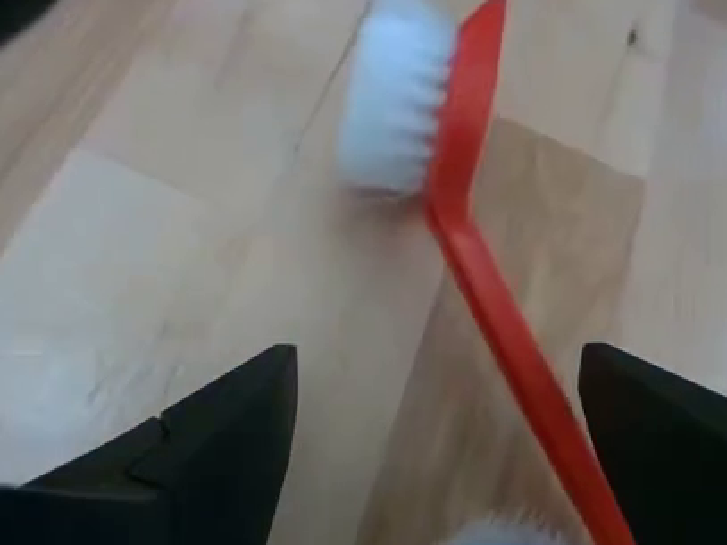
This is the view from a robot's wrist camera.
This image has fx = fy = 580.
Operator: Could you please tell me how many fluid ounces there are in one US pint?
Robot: There are 16 US fluid ounces in one US pint.
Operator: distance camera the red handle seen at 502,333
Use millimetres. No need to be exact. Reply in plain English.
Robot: 113 mm or so.
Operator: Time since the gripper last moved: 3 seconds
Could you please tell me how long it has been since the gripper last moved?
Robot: 3 seconds
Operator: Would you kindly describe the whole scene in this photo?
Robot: A brush with a long red handle and pale bristles lies on a light wooden surface with some darker patches. Two black gripper fingers reach in from the lower left and right, and part of something white and bristly shows at the bottom edge. The picture is slightly blurry.
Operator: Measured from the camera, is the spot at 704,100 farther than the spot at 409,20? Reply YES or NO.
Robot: YES
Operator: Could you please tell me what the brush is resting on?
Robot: A wooden surface
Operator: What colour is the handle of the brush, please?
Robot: The handle of the brush is red.
